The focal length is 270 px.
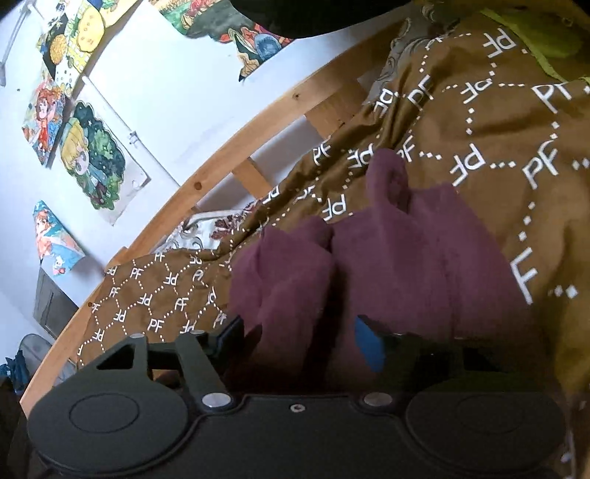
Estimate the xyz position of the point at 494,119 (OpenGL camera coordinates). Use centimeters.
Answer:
(14.3, 9.9, -14.7)

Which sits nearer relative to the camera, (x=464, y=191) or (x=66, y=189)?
(x=464, y=191)

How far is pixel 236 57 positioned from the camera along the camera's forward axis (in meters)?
0.46

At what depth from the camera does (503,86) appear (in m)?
0.14

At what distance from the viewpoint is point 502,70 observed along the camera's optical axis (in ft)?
0.47

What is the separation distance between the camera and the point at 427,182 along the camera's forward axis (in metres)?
0.21

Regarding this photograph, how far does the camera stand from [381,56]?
0.38 metres

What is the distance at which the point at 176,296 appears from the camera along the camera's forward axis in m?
0.50

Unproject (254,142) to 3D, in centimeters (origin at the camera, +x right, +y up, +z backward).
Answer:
(-8.6, 21.7, -50.4)

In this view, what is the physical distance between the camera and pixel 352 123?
267 mm

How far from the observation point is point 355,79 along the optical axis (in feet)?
1.35

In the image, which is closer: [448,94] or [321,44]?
[448,94]

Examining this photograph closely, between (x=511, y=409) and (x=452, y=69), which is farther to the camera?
(x=452, y=69)

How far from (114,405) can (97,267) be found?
3.596ft

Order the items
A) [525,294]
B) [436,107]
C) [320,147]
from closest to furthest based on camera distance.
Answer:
1. [525,294]
2. [436,107]
3. [320,147]

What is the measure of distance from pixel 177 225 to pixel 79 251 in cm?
50.7

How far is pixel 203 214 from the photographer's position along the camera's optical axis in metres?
0.61

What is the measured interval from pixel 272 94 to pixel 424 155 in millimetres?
413

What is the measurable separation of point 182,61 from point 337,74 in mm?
353

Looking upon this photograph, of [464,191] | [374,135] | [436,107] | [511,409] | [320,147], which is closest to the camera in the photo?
[511,409]

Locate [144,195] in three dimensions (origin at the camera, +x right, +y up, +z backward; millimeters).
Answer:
(-428, 163, -668)

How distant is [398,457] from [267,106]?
598mm

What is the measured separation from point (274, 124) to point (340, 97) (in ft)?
0.44
